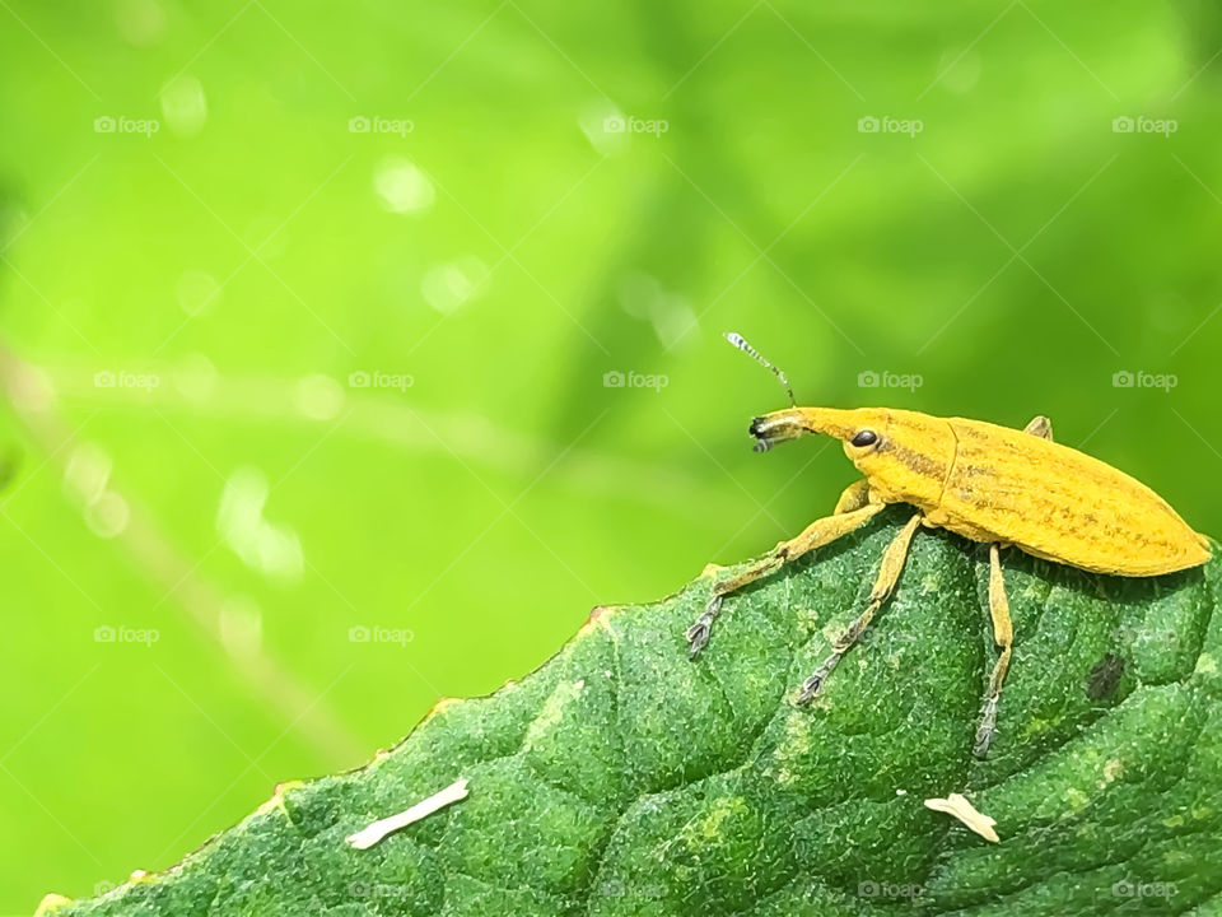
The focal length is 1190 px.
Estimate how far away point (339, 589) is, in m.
0.05
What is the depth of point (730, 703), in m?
0.03
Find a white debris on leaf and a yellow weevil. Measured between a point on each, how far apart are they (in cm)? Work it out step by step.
White debris on leaf: pixel (407, 815), depth ≈ 3.3 cm
Yellow weevil: pixel (974, 510), depth ≈ 3.8 cm
Difference across the image ≈ 1.9 cm
Depth difference = 3.8 - 3.3 = 0.5 cm
Total distance = √(difference across the image² + depth difference²) = √(1.9² + 0.5²) = 2.0 cm
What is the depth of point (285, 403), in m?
0.05
